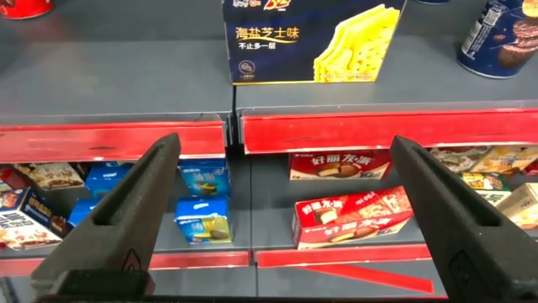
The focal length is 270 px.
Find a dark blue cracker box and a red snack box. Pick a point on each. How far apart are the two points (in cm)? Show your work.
Dark blue cracker box: at (203, 219), depth ≈ 47.2 cm
Red snack box: at (334, 220), depth ≈ 48.0 cm
Gap across the image ≈ 23.0 cm
Depth gap = 48.0 - 47.2 = 0.8 cm
Total distance = √(gap across the image² + depth gap²) = √(23.0² + 0.8²) = 23.0 cm
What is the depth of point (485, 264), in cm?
6.8
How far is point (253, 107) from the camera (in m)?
0.252
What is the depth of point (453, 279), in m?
0.080
